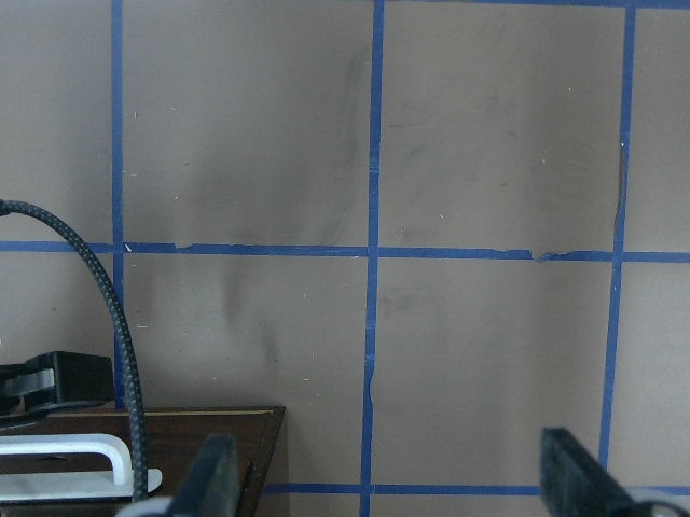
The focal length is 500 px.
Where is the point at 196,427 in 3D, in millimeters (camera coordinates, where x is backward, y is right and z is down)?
(-449, -134, 150)

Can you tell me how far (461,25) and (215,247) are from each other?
31.1cm

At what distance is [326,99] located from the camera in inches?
18.44

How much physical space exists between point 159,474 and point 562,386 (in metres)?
0.375

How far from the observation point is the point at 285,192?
0.475 metres

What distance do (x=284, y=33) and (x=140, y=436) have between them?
1.184 ft

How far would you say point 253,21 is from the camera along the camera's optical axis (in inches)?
18.17

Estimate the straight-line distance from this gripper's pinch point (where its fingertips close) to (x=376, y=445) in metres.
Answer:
0.360

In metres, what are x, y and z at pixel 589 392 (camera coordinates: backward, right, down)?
(-0.495, 0.241, 0.131)

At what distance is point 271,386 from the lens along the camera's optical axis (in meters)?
0.491

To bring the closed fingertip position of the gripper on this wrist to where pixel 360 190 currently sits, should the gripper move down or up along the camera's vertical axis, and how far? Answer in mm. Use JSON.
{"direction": "up", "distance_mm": 125}

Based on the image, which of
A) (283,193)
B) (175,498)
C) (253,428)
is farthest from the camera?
(283,193)

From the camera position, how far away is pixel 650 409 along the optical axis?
19.60 inches

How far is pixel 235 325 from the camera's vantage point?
0.486 metres

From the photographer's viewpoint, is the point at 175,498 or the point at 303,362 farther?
the point at 303,362

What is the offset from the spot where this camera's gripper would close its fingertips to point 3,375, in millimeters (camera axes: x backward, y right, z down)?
(-108, -197, 4)

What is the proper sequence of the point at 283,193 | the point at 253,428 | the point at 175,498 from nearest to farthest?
the point at 175,498
the point at 253,428
the point at 283,193

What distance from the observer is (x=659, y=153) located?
476 millimetres

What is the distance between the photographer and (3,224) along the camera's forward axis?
0.474 metres

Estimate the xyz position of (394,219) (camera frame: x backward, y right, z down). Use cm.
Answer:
(-47.9, 4.6, -4.0)

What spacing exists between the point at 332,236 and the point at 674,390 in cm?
37.3

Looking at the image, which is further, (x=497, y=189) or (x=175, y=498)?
(x=497, y=189)

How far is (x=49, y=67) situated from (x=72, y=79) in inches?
0.96

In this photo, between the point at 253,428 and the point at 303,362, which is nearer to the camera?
the point at 253,428

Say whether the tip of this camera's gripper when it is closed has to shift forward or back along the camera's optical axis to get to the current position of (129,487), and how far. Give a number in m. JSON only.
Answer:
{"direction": "forward", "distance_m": 0.166}

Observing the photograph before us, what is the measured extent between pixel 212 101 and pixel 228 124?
2.5 cm

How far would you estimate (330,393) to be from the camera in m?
0.492
